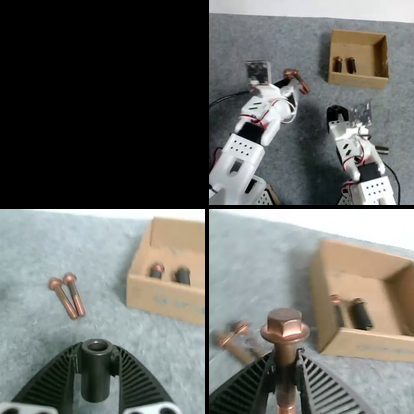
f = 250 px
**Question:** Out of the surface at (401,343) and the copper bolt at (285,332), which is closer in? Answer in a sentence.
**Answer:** Of the surface at (401,343) and the copper bolt at (285,332), nearest the camera position is the copper bolt at (285,332).

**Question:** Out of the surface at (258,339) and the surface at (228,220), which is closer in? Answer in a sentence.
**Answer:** Of the surface at (258,339) and the surface at (228,220), nearest the camera position is the surface at (258,339).

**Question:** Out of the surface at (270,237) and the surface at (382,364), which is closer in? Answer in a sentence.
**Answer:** Of the surface at (270,237) and the surface at (382,364), nearest the camera position is the surface at (382,364).

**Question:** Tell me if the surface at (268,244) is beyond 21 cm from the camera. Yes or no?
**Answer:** Yes.

